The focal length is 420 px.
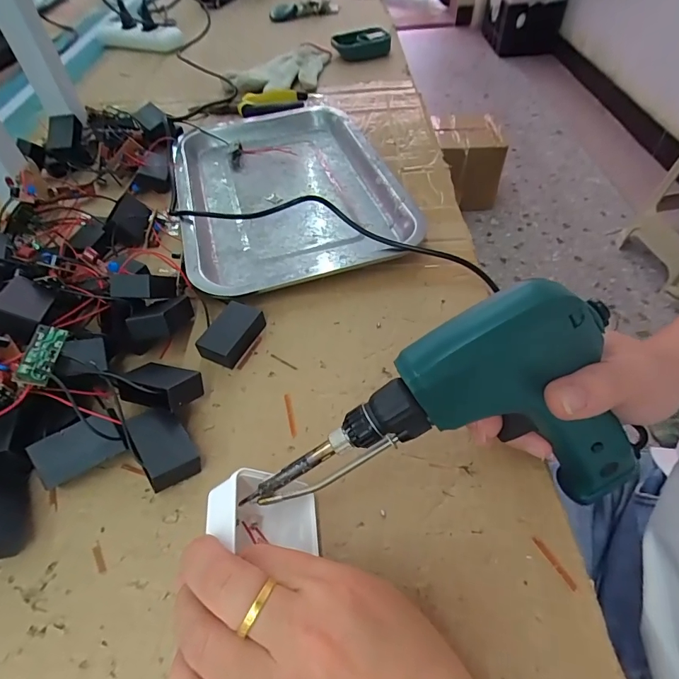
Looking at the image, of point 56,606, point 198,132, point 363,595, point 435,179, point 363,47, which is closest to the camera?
point 363,595

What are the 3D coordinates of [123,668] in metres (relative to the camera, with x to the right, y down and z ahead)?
(-0.104, 0.158, 0.200)

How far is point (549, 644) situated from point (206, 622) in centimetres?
16.0

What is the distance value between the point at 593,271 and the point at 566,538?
1619mm

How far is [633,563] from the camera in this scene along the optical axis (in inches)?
11.72

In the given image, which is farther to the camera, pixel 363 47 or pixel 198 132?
pixel 363 47

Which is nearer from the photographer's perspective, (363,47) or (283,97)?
(283,97)

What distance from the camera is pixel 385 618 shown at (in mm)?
153

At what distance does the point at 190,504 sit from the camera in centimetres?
24.7

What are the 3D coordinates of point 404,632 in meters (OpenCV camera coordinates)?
(0.024, 0.107, 0.153)

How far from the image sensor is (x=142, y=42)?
0.797 meters

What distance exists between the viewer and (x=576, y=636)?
19.8 cm

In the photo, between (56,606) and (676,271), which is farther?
(676,271)

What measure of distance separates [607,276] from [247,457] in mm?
1673

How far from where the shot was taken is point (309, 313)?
1.107 feet

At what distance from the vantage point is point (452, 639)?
0.657 ft

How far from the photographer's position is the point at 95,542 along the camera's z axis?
236 millimetres

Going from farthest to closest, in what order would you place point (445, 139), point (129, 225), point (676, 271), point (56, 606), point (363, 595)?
point (445, 139)
point (676, 271)
point (129, 225)
point (56, 606)
point (363, 595)

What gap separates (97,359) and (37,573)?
127mm

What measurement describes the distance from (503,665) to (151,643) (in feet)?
0.555

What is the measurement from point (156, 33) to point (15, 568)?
35.30 inches

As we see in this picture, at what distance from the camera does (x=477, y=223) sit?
5.865 feet

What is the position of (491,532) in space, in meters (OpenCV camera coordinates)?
(0.083, 0.106, 0.228)
